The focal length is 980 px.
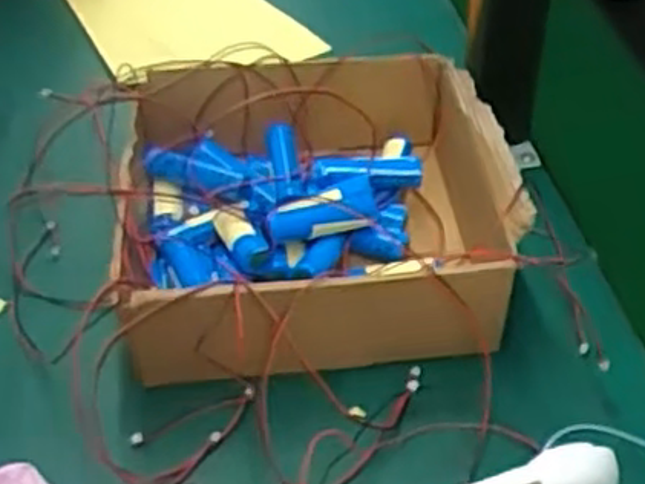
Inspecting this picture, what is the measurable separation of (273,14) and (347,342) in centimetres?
38.8

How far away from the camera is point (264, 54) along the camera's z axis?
2.073ft

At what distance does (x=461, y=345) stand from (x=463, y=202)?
121mm

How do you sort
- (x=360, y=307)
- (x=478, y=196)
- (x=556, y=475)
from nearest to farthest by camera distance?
(x=556, y=475) < (x=360, y=307) < (x=478, y=196)

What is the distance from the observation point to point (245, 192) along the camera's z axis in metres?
0.611

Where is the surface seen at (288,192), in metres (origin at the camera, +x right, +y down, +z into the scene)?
(-0.020, -0.031, 0.615)

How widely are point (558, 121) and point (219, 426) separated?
0.546 metres

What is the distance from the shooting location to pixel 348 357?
0.536 meters

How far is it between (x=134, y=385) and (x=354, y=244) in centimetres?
15.2

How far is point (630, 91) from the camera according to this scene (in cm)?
94.1

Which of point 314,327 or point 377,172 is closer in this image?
point 314,327

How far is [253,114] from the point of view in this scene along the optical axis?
64.2cm

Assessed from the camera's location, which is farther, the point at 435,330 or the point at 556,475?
the point at 435,330

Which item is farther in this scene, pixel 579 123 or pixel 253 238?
pixel 579 123

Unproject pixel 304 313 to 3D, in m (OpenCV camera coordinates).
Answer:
(-0.009, 0.036, 0.502)

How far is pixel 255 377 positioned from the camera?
534 millimetres

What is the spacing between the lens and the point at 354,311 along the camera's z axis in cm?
50.7

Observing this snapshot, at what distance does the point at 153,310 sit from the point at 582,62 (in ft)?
2.006

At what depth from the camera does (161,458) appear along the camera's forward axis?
1.656 feet

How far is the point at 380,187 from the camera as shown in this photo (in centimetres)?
61.4

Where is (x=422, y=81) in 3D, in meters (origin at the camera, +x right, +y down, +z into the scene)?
(0.066, -0.106, 0.644)

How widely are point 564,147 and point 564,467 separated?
21.06 inches

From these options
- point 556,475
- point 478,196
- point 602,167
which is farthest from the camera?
point 602,167
